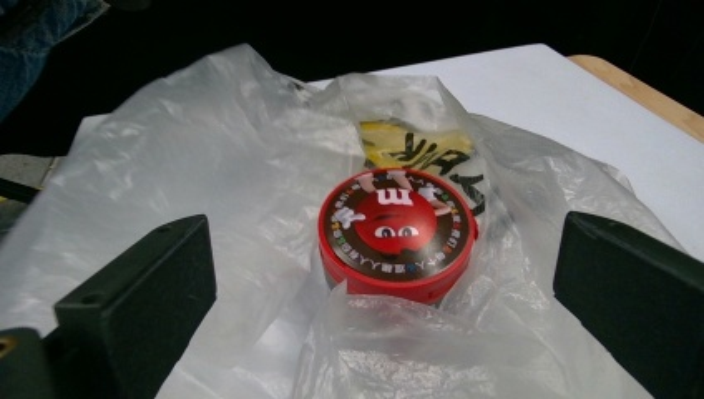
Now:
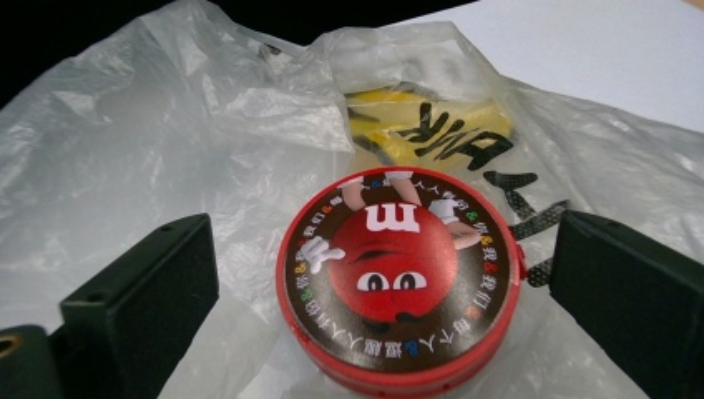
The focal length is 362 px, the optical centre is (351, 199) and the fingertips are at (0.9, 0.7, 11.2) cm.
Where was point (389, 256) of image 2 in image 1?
[394, 218]
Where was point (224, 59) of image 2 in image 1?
[267, 88]
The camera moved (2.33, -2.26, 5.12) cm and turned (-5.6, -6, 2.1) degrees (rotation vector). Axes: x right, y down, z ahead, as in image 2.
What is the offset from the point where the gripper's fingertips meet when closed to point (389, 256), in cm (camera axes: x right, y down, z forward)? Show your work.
Match in image 1: (394, 218)
Lens distortion: small
With the camera's turn undone = (394, 218) rotated by (5.6, 6, -2.1) degrees = (433, 180)
Disparity in y = 180 − 256 = -76 px
Pixels from centre = 180 − 199 = -19 px
Depth = (focal length × move down − pixels from centre × move ahead) / disparity = (362 × (-2.26) − (-19) × 5.12) / (-76) = (-818.12 − (-97.28)) / (-76) = -720.84 / (-76) = 9.5 cm
Right of the camera = (x − centre x) × depth / focal length = (389 − 351) × 9.5 / 362 = 1.0 cm
Down from the camera = (y − centre y) × depth / focal length = (256 − 199) × 9.5 / 362 = 1.5 cm
Offset = (right, down, depth) − fingertips = (1.0, 1.5, 9.5) − (0.9, 0.7, 11.2) = (0.1, 0.8, -1.7) cm
Would closing now pinch that exact spot? yes
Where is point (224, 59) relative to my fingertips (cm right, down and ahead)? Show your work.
Match in image 1: (267, 88)
Lens distortion: small
With the camera's turn undone = (267, 88) rotated by (5.6, 6, -2.1) degrees = (299, 53)
Disparity in x = 299 − 224 = 75 px
Pixels from centre = 299 − 351 = -52 px
Depth = (focal length × move right − pixels from centre × move ahead) / disparity = (362 × 2.33 − (-52) × 5.12) / 75 = (843.46 − (-266.24)) / 75 = 1109.7 / 75 = 14.8 cm
Right of the camera = (x − centre x) × depth / focal length = (224 − 351) × 14.8 / 362 = -5.2 cm
Down from the camera = (y − centre y) × depth / focal length = (59 − 199) × 14.8 / 362 = -5.7 cm
Offset = (right, down, depth) − fingertips = (-5.2, -5.7, 14.8) − (0.9, 0.7, 11.2) = (-6.1, -6.4, 3.6) cm
Would closing now pinch that exact spot? no
